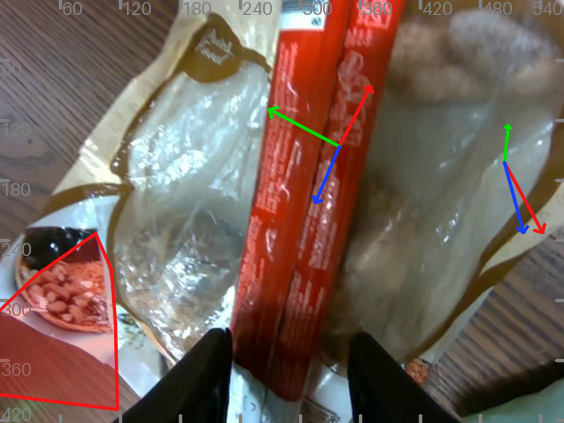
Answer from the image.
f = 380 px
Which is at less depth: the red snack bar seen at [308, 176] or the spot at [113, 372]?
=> red snack bar seen at [308, 176]
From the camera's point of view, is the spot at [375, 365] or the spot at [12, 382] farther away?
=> spot at [12, 382]
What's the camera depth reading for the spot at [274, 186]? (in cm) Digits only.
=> 8.3
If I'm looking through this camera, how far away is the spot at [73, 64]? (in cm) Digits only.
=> 16.5
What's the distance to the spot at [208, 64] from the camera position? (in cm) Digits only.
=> 12.0
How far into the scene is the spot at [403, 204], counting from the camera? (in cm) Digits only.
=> 10.3
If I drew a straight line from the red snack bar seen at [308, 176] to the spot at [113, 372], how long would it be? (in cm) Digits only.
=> 15.3
